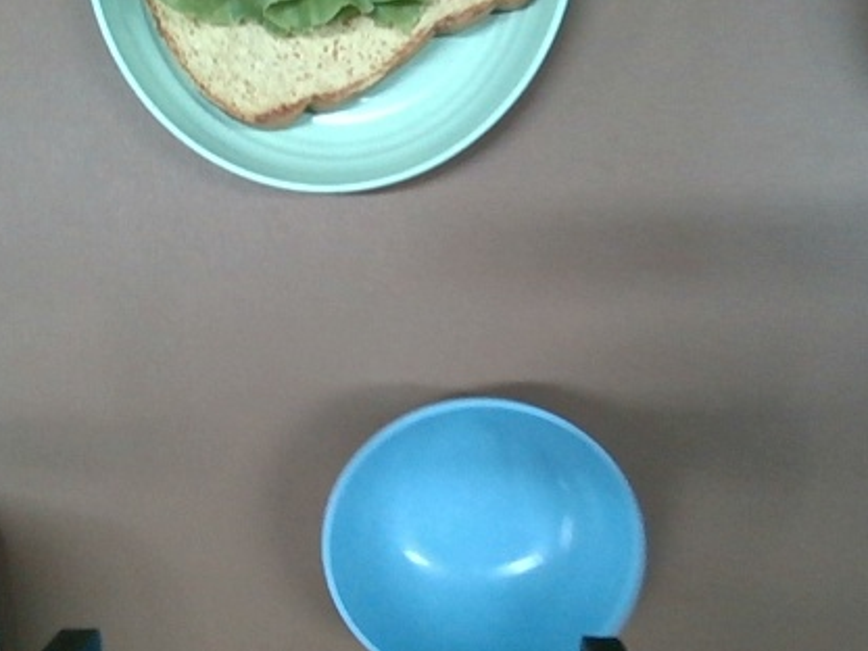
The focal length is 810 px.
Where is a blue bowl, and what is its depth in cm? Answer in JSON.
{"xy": [485, 537], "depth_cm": 38.6}
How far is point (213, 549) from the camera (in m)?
0.41
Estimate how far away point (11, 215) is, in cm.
38.0
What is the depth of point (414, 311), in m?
0.38
